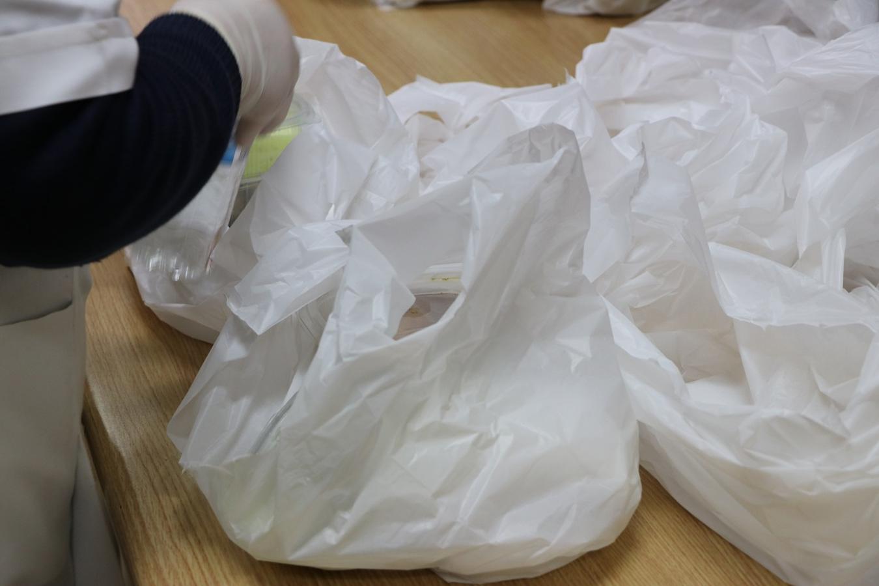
- For this image, determine the depth of the white plastic bag @ (298,187). Use cm. Roughly is fine. Just the number.
= 102
- Distance from the white plastic bag @ (298,187) to the clear plastic container @ (215,204) in cm? Roughly is fine. Just the number.
= 8
- Point (347,163) — depth in cm? Roughly is fine. Just the number.
= 105
- Compare the depth of the clear plastic container @ (215,204) and point (18,148). Which is farther?
= clear plastic container @ (215,204)
